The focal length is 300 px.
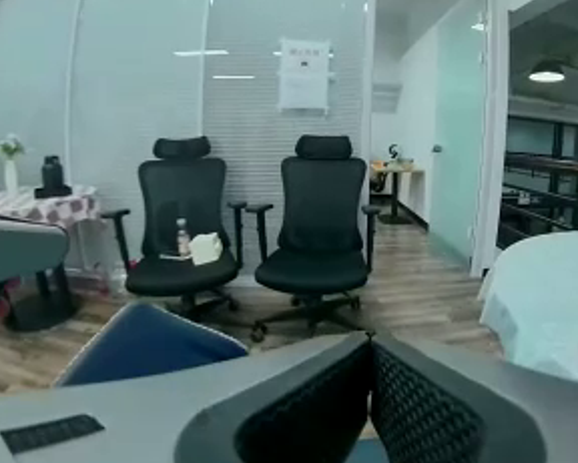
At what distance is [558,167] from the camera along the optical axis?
4.587ft

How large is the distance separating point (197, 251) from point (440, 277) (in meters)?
1.79

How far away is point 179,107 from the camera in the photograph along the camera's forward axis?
193.6 cm

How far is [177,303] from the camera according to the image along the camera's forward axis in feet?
6.22

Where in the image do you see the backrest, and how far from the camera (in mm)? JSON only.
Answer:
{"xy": [141, 345], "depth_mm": 407}

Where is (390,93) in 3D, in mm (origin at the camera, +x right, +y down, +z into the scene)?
(1483, -2114, 4116)

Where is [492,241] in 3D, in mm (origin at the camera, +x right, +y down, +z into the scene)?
(1582, 129, 2048)

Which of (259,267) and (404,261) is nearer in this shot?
(259,267)

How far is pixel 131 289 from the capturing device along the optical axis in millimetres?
1341

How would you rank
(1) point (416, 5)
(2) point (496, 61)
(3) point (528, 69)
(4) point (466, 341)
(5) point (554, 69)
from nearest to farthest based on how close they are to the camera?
1. (4) point (466, 341)
2. (2) point (496, 61)
3. (1) point (416, 5)
4. (5) point (554, 69)
5. (3) point (528, 69)

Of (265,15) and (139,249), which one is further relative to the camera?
(139,249)

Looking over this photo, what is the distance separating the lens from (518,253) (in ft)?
2.17

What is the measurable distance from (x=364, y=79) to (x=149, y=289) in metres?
1.72

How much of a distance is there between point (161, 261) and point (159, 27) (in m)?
1.53

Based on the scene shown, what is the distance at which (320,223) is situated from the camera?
175.4 cm

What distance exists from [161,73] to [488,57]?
235.0cm

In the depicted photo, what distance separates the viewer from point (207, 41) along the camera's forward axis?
1805mm

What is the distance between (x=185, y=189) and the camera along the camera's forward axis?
181.6 cm
